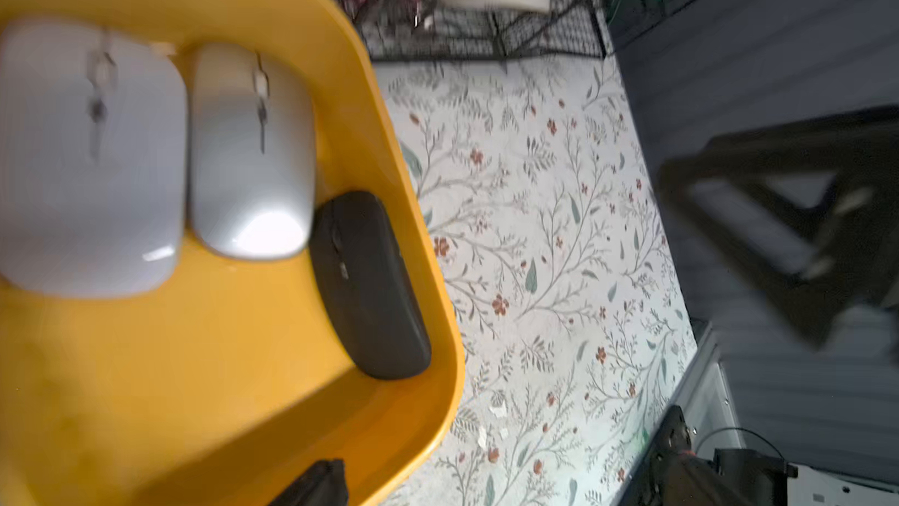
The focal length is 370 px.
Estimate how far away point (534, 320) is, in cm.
35.6
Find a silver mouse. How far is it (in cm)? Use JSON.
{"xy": [249, 98], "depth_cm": 19.0}
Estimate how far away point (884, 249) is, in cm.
9.8
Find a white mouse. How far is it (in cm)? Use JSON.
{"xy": [84, 119], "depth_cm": 14.7}
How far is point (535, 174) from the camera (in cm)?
37.8
